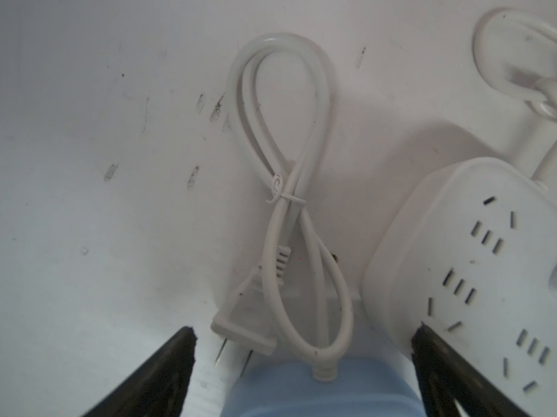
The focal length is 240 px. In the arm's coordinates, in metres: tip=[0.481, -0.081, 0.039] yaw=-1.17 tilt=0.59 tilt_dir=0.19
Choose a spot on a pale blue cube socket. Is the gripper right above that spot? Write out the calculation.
Pale blue cube socket: at (295, 390)
Going straight down, the gripper lands at: (292, 314)
Gap right in the picture ≈ -0.001 m
Gap up in the picture ≈ -0.023 m
Picture right, in the arm's axes = (cos(yaw), sin(yaw)) = (cos(-1.17), sin(-1.17)) = (0.390, -0.921)
Picture up, in the arm's axes = (-sin(yaw), cos(yaw)) = (0.921, 0.390)
Move = gap right × picture right + gap up × picture up = -0.001 × (0.390, -0.921) + (-0.023) × (0.921, 0.390) = (-0.022, -0.008) m
Target = tip + move = (0.481, -0.081) + (-0.022, -0.008) = (0.459, -0.089) m
Length of the move = √((-0.022)² + (-0.008)²) = 0.023 m
Lined up (within 0.02 m)? 0.023 ≥ 0.02, so no
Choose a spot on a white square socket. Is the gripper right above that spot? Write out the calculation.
White square socket: at (493, 270)
Going straight down, the gripper lands at: (292, 314)
Gap right in the picture ≈ 0.086 m
Gap up in the picture ≈ 0.022 m
Picture right, in the arm's axes = (cos(yaw), sin(yaw)) = (cos(-1.17), sin(-1.17)) = (0.390, -0.921)
Picture up, in the arm's axes = (-sin(yaw), cos(yaw)) = (0.921, 0.390)
Move = gap right × picture right + gap up × picture up = 0.086 × (0.390, -0.921) + 0.022 × (0.921, 0.390) = (0.054, -0.071) m
Target = tip + move = (0.481, -0.081) + (0.054, -0.071) = (0.535, -0.152) m
Length of the move = √(0.054² + (-0.071)²) = 0.089 m
Lined up (within 0.02 m)? 0.089 ≥ 0.02, so no
